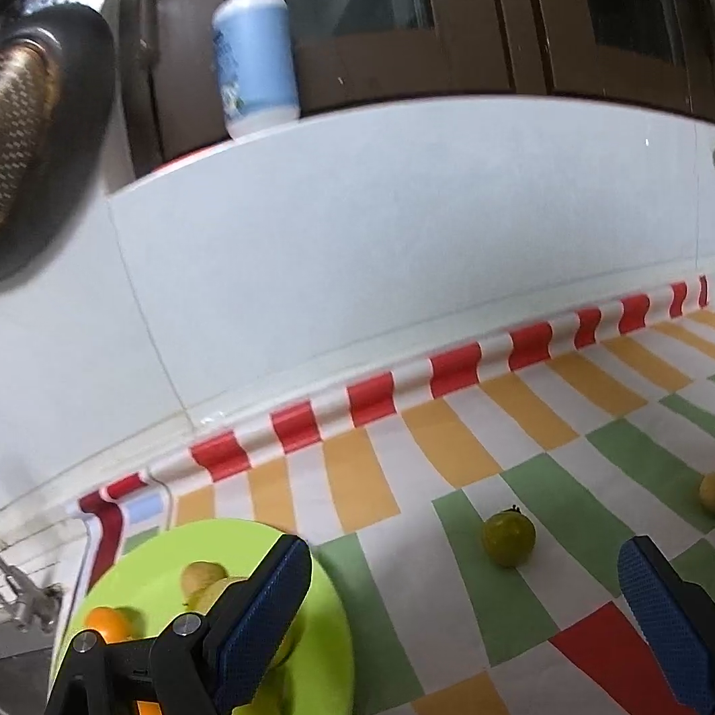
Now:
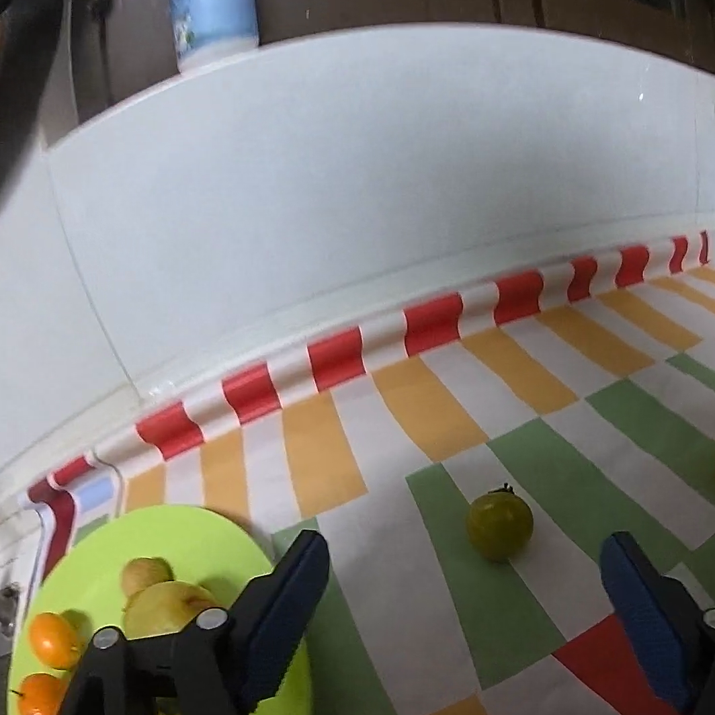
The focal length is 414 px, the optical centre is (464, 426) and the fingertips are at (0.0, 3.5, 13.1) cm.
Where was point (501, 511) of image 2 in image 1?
[509, 528]
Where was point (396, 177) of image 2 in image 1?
[424, 240]
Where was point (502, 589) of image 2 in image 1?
[509, 589]
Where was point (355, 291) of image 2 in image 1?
[387, 340]
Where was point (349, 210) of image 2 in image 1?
[383, 269]
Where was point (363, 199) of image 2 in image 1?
[396, 259]
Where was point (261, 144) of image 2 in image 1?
[305, 208]
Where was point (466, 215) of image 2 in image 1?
[485, 272]
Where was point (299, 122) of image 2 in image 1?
[338, 189]
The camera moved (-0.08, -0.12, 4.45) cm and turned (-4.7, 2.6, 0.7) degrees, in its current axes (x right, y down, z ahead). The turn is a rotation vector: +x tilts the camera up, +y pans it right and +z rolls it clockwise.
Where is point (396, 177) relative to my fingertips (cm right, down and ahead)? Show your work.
Match in image 1: (424, 240)
Lens distortion: too large to triangulate
Depth ≈ 24.3 cm
Right of the camera ≈ -4.6 cm
Down from the camera ≈ -17.0 cm
Offset = (right, down, depth) − fingertips = (-4.6, -17.0, 24.3) − (0.0, 3.5, 13.1) = (-4.6, -20.5, 11.2) cm
Between the fingers? no
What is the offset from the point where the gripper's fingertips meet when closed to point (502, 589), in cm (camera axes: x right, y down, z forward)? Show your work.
Match in image 1: (509, 589)
Lens distortion: small
Corrected for the turn = (509, 589) rotated by (4.7, -2.6, -0.7) degrees = (491, 550)
Parallax in y = 550 − 589 = -39 px
Pixels from centre = 550 − 426 = 124 px
Depth = (focal length × move down − pixels from centre × move ahead) ÷ parallax = (414 × (-0.12) − 124 × 4.45) ÷ (-39) = (-49.68 − 551.8) ÷ (-39) = -601.48 ÷ (-39) = 15.4 cm
Right of the camera ≈ 1.5 cm
Down from the camera ≈ 6.4 cm
Offset = (right, down, depth) − fingertips = (1.5, 6.4, 15.4) − (0.0, 3.5, 13.1) = (1.5, 2.9, 2.3) cm
Between the fingers? no
